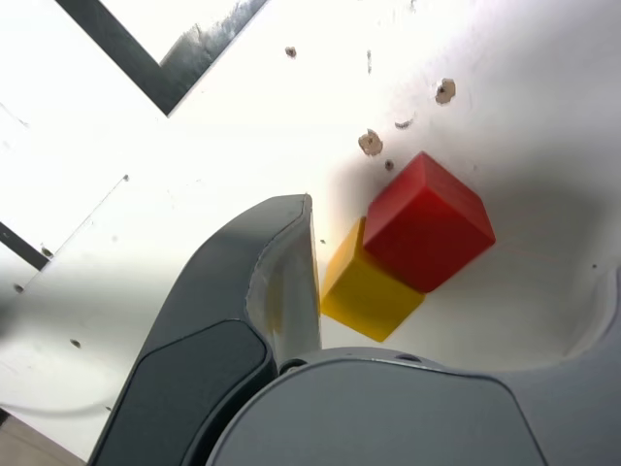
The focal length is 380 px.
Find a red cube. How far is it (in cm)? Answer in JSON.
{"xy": [428, 227], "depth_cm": 15.7}
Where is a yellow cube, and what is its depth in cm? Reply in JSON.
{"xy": [363, 298], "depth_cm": 18.5}
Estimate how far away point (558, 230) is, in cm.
18.7
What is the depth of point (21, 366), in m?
0.385
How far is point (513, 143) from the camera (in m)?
0.170
